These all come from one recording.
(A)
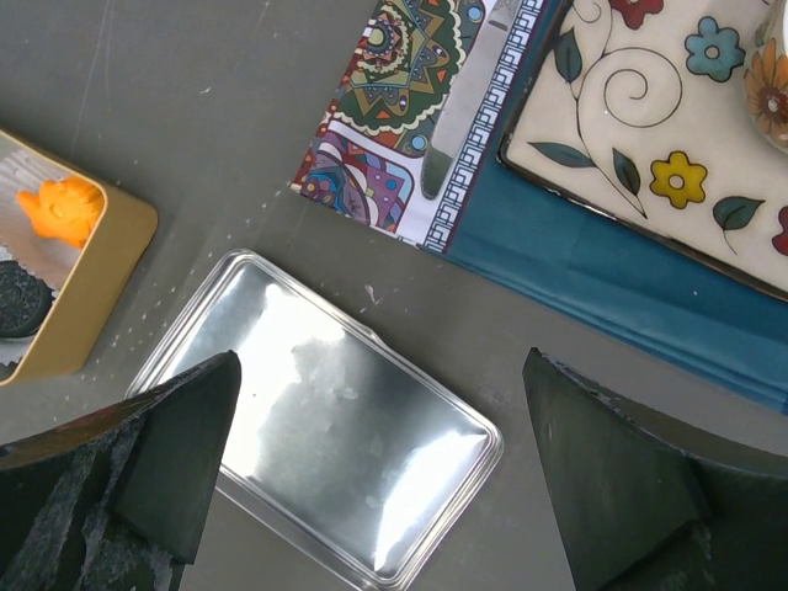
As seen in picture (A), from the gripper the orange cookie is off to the left.
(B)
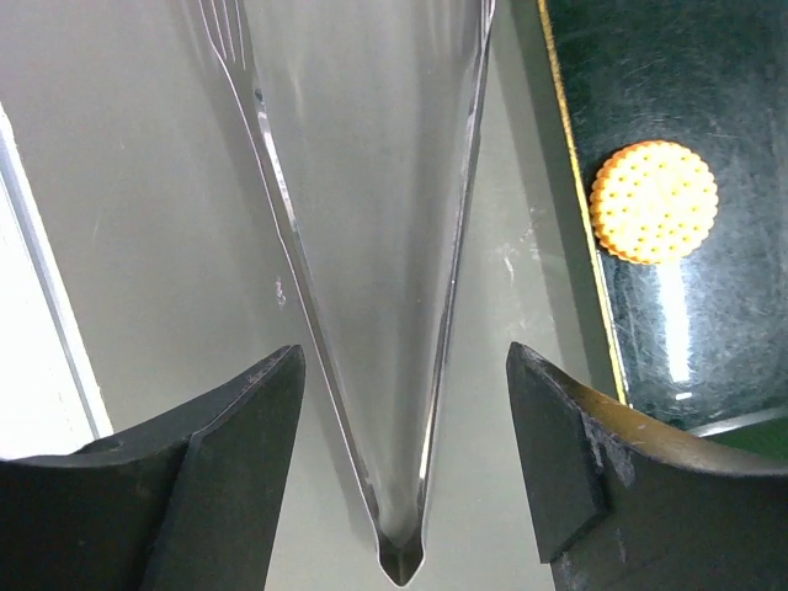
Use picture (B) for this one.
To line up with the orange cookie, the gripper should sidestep right.
